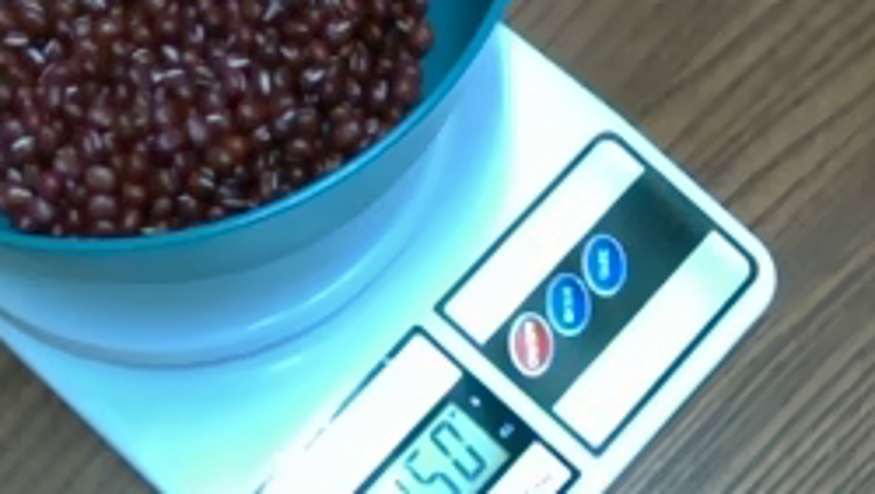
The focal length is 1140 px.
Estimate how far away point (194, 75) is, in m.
0.265
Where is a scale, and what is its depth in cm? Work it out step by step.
Pixel: (386, 404)
Opposite edges: (155, 483), (551, 68)
Apparent span = √((551 - 155)² + (483 - 68)²) = 574 px
Real span ≈ 14.9 cm
Distance = focal length × real span / apparent span = 1140 × 14.9 / 574 = 29.6 cm
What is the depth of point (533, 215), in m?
0.292
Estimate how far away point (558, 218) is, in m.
0.292
